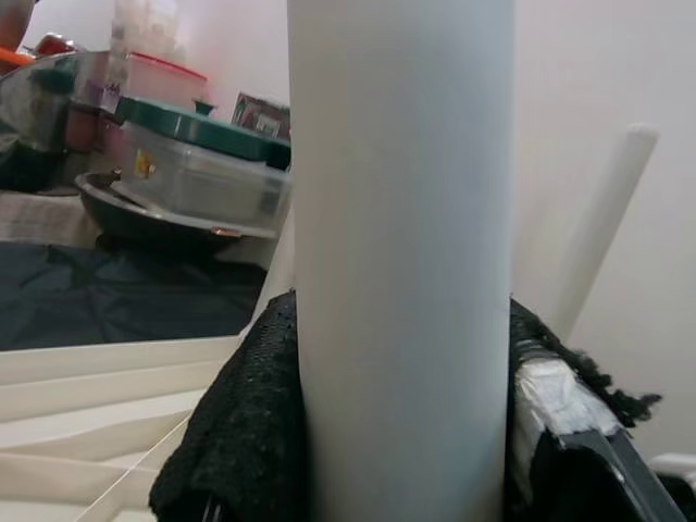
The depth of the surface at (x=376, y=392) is 58mm.
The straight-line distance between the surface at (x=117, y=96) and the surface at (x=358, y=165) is 1280mm.
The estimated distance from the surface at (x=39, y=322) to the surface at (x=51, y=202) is 601mm.
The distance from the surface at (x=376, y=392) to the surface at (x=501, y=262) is 24mm.
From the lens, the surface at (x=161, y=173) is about 868mm away.
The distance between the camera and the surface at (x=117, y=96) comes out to 1119mm.
